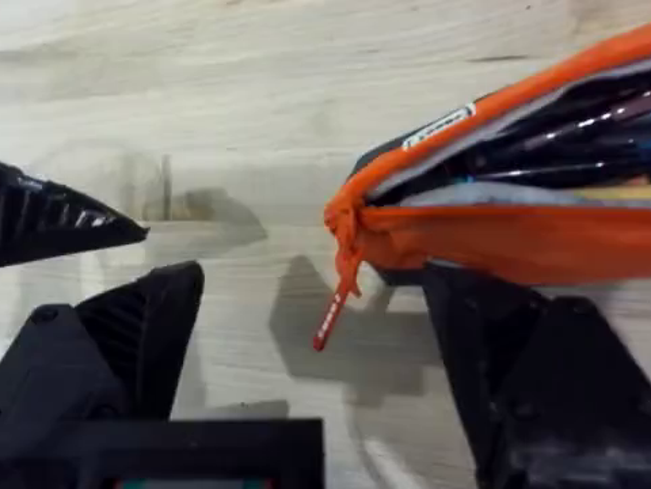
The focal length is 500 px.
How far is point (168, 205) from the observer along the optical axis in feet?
1.095

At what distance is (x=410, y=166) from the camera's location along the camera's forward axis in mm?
185

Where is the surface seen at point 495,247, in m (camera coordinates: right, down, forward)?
(0.066, 0.001, 0.195)

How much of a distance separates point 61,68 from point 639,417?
16.34 inches

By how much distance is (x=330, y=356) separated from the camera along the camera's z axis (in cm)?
29.2

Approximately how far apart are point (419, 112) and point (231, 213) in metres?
0.132

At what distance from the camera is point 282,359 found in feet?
0.988

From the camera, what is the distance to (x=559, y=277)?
0.705 ft

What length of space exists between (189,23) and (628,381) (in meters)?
0.330

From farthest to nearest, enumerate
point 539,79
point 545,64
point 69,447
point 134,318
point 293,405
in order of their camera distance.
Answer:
1. point 293,405
2. point 545,64
3. point 539,79
4. point 134,318
5. point 69,447

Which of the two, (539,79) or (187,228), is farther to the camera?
(187,228)

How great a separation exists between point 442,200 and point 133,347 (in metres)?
0.117

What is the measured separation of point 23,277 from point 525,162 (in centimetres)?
35.8

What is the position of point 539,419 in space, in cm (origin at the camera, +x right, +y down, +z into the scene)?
(4.5, 3.7, 10.7)

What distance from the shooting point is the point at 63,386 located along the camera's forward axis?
114mm

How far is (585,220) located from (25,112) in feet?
1.310

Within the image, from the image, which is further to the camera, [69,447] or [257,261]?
[257,261]

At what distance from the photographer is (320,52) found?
30.4cm

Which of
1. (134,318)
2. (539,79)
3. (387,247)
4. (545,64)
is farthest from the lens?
(545,64)

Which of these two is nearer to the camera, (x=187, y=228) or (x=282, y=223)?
(x=282, y=223)

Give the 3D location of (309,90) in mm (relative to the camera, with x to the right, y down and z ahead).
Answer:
(-10, -95, 305)

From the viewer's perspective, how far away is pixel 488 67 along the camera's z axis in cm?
27.2

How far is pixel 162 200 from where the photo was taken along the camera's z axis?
1.102ft
